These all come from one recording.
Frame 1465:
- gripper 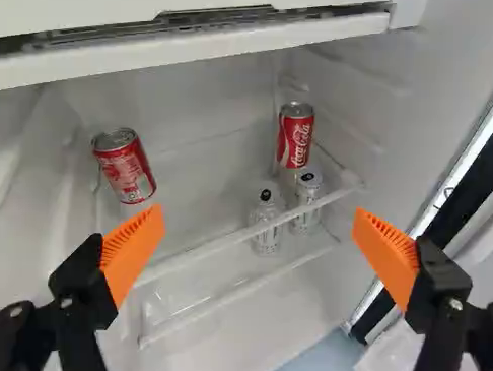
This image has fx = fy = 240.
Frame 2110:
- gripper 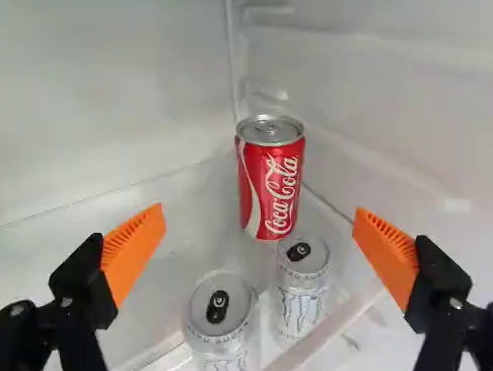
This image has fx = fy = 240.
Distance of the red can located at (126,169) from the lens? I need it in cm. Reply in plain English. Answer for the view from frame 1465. The depth is 32.1cm.
